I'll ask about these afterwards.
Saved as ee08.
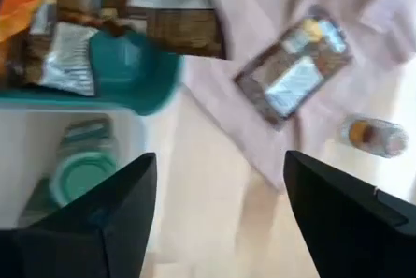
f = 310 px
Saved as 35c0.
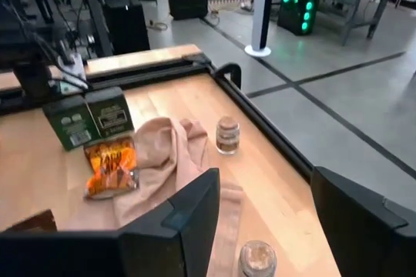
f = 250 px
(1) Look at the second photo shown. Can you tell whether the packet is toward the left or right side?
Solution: left
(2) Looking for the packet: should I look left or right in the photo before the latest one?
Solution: right
